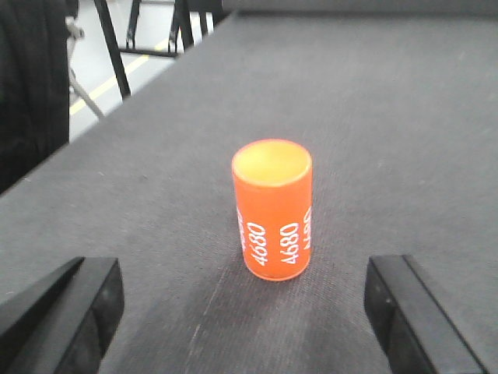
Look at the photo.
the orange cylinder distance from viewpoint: 221 millimetres.
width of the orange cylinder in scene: 40 millimetres.
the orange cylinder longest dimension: 83 millimetres.
